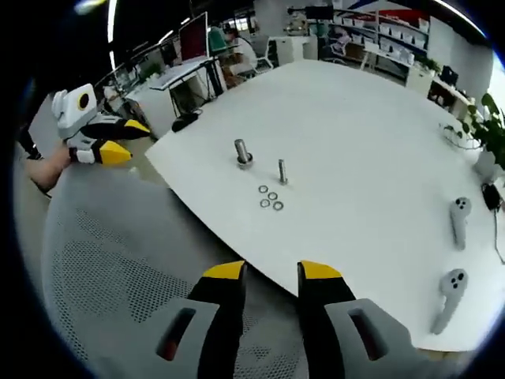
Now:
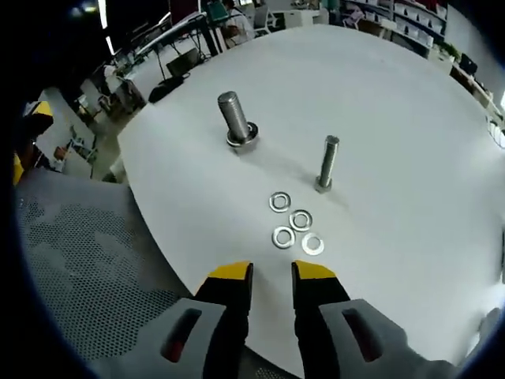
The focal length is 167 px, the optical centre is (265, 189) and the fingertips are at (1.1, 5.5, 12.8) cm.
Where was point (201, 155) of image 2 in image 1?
[220, 169]
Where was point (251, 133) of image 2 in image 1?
[249, 158]
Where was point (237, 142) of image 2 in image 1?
[242, 163]
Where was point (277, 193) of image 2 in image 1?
[261, 186]
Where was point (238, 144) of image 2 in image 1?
[243, 164]
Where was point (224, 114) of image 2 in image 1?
[237, 150]
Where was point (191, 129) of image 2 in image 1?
[211, 155]
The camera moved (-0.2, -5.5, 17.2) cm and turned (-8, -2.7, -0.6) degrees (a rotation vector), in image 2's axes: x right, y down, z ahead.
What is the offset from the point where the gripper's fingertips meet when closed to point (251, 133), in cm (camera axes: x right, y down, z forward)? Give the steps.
Match in image 1: (249, 158)
Lens distortion: small
Without the rotation = (249, 158) rotated by (8, 2.7, 0.6) degrees = (257, 133)
Shift in x = 257 − 251 = 6 px, too small to triangulate
Depth ≈ 17.0 cm
Right of the camera ≈ -1.5 cm
Down from the camera ≈ -6.0 cm
Offset = (right, down, depth) − fingertips = (-1.5, -6.0, 17.0) − (1.1, 5.5, 12.8) = (-2.6, -11.5, 4.2) cm
Between the fingers? no
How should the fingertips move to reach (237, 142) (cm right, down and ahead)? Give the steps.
Match in image 1: (242, 163)
Lens distortion: small
Without the rotation = (242, 163) rotated by (8, 2.7, 0.6) degrees = (250, 138)
Shift in x = 250 − 237 = 13 px
Pixels from centre = 250 − 265 = -15 px
Depth = (focal length × move right − pixels from centre × move ahead) / shift = (167 × (-0.2) − (-15) × 17.2) / 13 = (-33.4 − (-258)) / 13 = 224.6 / 13 = 17.3 cm
Right of the camera ≈ -3.0 cm
Down from the camera ≈ -5.0 cm
Offset = (right, down, depth) − fingertips = (-3.0, -5.0, 17.3) − (1.1, 5.5, 12.8) = (-4.1, -10.5, 4.5) cm
Between the fingers? no
